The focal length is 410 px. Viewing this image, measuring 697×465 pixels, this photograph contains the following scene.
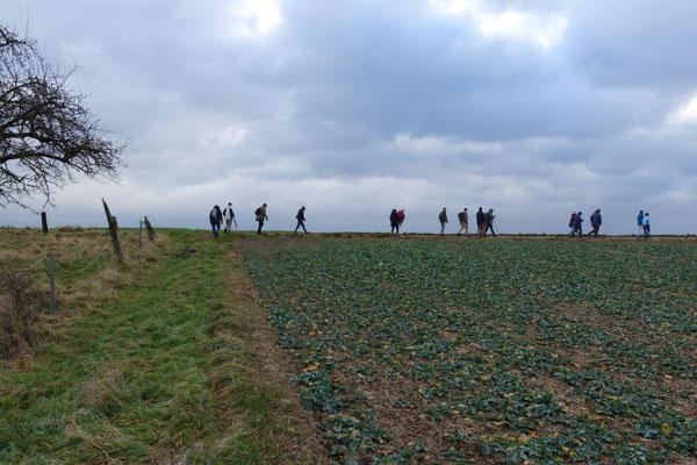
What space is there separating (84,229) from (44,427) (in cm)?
3162

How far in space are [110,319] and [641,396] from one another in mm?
14416

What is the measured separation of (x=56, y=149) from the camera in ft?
56.3

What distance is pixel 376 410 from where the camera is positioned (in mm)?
7449

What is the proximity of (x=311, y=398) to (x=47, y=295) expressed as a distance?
10326 millimetres

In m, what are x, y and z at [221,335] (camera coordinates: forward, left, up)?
(10.69, 3.35, -2.71)

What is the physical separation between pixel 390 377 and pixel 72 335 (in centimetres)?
897

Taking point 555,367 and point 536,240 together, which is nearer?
point 555,367

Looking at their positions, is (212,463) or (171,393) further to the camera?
(171,393)

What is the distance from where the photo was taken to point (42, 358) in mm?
9844

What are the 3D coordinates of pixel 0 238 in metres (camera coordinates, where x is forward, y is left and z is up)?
(24.77, 21.24, -0.39)

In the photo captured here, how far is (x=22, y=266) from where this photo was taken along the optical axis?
711 inches

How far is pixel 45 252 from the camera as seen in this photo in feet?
71.4

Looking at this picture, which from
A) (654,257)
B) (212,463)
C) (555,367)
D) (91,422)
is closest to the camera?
(212,463)

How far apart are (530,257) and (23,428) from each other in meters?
25.9

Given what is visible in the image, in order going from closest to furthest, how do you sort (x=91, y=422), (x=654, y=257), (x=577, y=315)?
(x=91, y=422)
(x=577, y=315)
(x=654, y=257)

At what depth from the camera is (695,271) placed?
69.6ft

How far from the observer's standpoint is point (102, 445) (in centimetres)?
602

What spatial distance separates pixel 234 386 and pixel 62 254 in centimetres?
2001

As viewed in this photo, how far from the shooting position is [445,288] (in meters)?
17.9

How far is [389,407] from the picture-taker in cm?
766

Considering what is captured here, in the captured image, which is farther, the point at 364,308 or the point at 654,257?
the point at 654,257

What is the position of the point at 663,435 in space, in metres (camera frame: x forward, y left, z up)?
(7.00, -5.44, -3.50)
